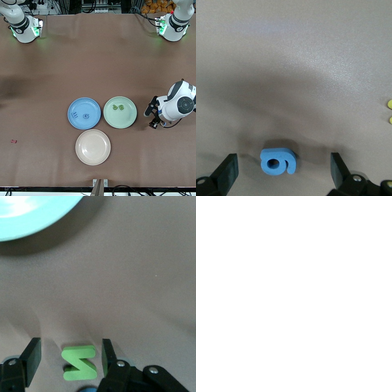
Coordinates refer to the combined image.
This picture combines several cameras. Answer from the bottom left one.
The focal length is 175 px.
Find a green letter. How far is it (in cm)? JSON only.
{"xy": [79, 362], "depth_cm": 16.2}
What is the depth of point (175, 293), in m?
0.164
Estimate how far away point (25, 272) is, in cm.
16.7
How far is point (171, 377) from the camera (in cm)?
10.0
